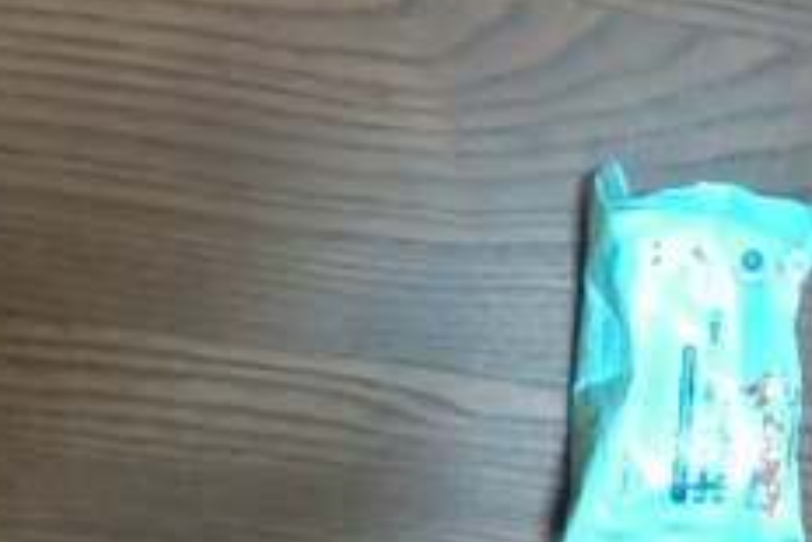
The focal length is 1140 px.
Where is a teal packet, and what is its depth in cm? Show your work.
Location: (708, 250)
Edge pixels: (576, 368), (798, 396)
Size in pixels = √((798 - 576)² + (396 - 368)²) = 224 px
Physical size ≈ 7.0 cm
Distance = focal length · physical size / size in pixels = 1140 · 7.0 / 224 = 35.6 cm
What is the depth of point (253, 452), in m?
0.365
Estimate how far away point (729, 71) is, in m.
0.374
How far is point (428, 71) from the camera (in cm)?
36.3
